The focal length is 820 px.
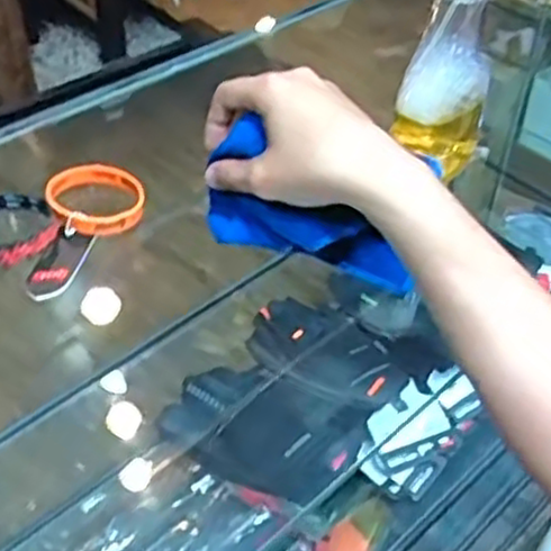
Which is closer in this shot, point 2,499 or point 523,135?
point 523,135

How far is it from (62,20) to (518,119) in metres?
2.020

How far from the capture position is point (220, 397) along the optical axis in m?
0.992

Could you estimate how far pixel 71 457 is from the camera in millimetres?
1737

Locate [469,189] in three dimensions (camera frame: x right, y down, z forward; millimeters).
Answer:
(316, -140, 1318)

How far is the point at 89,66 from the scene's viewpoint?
9.228 ft

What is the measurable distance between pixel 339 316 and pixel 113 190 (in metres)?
0.513

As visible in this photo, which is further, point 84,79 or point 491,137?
point 84,79

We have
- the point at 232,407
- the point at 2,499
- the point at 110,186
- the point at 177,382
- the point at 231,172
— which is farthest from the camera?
the point at 177,382

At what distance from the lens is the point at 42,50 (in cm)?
277.8

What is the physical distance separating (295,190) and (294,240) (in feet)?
0.174

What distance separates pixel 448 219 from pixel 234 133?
0.152 m

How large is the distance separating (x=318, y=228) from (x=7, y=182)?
86.06 inches

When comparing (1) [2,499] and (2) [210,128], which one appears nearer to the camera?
(2) [210,128]

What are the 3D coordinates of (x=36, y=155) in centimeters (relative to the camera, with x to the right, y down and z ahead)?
(-72.4, -36.4, 249.4)

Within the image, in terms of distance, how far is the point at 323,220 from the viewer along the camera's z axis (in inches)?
20.05

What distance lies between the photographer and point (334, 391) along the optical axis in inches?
38.60

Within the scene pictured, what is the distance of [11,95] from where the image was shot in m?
2.532

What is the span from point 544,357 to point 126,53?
100.35 inches

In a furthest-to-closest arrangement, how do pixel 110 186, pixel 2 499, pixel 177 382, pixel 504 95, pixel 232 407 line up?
pixel 177 382
pixel 2 499
pixel 504 95
pixel 232 407
pixel 110 186

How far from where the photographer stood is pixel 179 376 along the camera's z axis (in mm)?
1917

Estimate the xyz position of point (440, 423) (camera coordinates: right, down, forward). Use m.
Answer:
(0.200, 0.179, 0.997)

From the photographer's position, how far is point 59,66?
2.799 metres
